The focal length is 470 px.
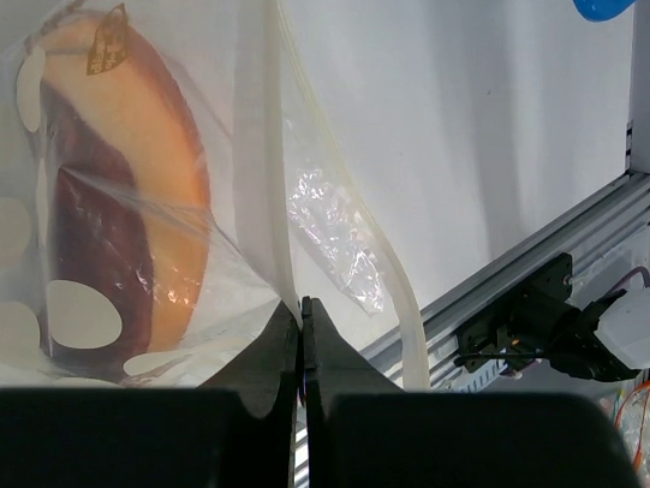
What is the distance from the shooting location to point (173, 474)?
1.15 inches

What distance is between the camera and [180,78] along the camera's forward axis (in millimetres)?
306

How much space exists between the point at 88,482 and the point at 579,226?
26.90 inches

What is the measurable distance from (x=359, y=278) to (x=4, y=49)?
0.309 meters

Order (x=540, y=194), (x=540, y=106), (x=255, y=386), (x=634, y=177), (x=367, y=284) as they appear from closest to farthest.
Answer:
(x=255, y=386), (x=367, y=284), (x=540, y=106), (x=540, y=194), (x=634, y=177)

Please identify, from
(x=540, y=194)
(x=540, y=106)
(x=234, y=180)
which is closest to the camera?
(x=234, y=180)

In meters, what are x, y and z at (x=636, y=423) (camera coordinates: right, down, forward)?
(0.548, 0.316, 0.830)

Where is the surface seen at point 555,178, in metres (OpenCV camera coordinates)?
(0.272, -0.077, 0.558)

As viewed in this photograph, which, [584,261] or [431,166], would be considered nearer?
[431,166]

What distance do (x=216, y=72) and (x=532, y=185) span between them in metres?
0.383

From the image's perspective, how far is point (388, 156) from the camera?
41.4 cm

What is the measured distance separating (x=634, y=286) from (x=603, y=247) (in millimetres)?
150

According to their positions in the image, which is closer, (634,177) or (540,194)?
(540,194)

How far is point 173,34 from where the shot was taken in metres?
0.300

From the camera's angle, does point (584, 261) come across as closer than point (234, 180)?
No

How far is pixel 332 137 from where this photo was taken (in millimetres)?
375

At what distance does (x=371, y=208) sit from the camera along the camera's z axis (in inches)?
16.52

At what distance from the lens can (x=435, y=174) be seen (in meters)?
0.450

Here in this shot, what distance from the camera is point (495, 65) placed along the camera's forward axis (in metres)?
0.451

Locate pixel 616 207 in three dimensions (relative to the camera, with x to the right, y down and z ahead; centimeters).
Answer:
(39.9, -5.0, 64.7)

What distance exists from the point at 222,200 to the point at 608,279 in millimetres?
613

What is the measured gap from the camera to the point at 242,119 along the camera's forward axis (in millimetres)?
328

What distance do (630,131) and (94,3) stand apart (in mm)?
659
